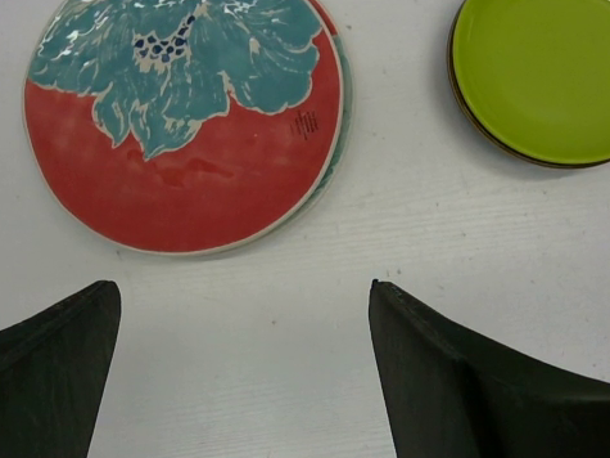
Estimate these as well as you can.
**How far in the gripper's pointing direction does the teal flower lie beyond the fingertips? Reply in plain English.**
The fingertips would draw level with the teal flower after a forward move of 9.8 inches.

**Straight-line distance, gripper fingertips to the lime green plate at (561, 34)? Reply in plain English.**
Distance from the fingertips to the lime green plate: 12.8 inches.

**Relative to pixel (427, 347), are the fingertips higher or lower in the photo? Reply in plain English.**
In the photo, the fingertips appear higher than pixel (427, 347).

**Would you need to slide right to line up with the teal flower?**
nope

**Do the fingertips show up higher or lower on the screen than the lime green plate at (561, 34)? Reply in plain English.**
The fingertips are lower in the picture.

